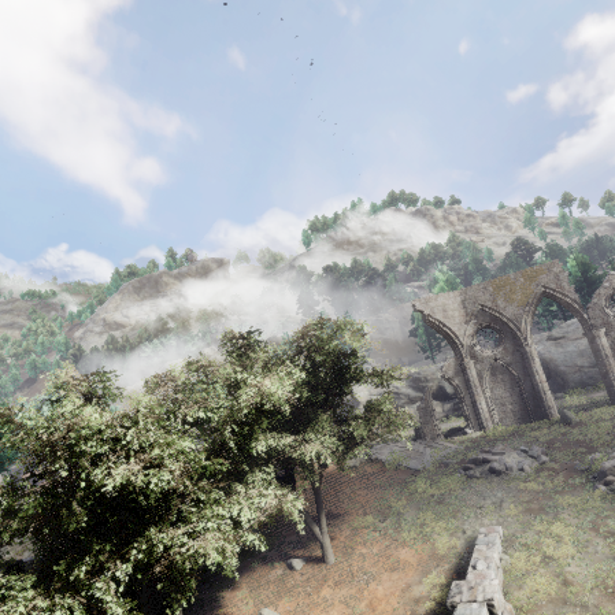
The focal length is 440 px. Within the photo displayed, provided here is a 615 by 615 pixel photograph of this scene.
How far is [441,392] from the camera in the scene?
45.7m

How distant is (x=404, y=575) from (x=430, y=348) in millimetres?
55820

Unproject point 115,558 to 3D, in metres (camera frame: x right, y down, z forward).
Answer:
(-4.49, 5.90, 9.96)

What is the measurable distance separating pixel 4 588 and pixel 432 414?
2507 centimetres

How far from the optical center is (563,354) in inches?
1604

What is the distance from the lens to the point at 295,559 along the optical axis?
18.0 meters

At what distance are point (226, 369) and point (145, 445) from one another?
4299 millimetres

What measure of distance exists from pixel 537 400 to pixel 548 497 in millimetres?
11702

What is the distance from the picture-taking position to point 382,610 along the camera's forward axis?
14.1 metres

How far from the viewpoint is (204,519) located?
10878 millimetres

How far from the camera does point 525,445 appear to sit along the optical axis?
24461mm

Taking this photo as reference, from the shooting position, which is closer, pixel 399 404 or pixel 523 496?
pixel 523 496

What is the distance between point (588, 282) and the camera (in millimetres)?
52041

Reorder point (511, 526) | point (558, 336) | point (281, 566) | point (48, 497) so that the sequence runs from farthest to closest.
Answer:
point (558, 336), point (281, 566), point (511, 526), point (48, 497)

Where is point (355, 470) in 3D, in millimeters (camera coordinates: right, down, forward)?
(3008, 10409, 27402)

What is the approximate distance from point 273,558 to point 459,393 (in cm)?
1681

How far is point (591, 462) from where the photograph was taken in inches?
766

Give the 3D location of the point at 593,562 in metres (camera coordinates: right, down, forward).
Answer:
(8.99, 8.07, 13.70)

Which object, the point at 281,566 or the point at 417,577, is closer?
the point at 417,577

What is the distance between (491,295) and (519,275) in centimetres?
218

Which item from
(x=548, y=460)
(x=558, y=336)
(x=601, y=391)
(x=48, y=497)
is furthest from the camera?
(x=558, y=336)

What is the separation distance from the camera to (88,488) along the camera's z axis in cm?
1084

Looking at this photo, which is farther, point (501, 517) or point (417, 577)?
point (501, 517)
